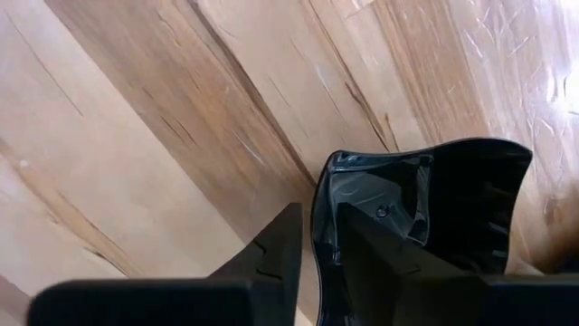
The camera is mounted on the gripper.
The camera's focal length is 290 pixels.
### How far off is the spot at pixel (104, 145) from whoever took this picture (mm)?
Roughly 115 millimeters.

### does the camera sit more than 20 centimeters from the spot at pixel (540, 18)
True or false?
false

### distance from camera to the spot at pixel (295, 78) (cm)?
Its depth is about 11.9 centimeters.

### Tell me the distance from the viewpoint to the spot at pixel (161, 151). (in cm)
I'd say 12.0 centimeters.

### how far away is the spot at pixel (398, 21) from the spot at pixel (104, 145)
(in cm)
Looks like 12.9 centimeters.

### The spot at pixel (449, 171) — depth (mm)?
Around 115 millimeters.

